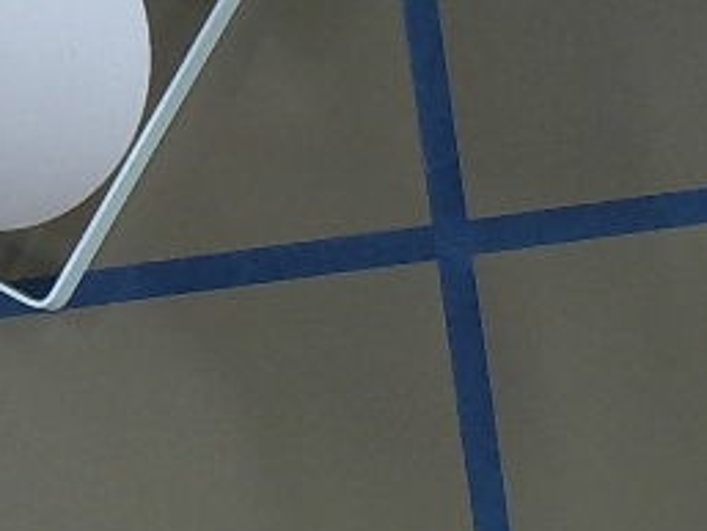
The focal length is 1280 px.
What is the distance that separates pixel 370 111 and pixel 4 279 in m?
0.111

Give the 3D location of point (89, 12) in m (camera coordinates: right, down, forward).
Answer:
(-0.050, -0.047, 0.252)

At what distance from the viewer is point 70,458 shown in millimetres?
355

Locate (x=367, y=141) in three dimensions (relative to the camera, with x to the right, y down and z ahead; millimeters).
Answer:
(4, -34, 360)

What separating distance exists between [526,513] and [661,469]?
40 mm

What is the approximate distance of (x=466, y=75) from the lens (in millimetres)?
361

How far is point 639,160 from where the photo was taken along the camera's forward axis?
35.7cm

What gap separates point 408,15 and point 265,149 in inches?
2.14

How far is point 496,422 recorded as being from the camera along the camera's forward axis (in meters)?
0.351

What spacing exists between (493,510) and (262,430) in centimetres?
6.8

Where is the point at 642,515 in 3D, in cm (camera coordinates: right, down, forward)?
(8.0, 6.9, 34.7)

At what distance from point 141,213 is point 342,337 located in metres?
0.065

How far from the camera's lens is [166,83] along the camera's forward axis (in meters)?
0.363

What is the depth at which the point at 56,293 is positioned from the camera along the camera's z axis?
0.348m

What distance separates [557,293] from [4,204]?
160 millimetres

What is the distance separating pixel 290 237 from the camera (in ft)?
1.176

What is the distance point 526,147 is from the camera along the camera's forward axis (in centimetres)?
35.9

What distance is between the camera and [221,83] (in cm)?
36.4
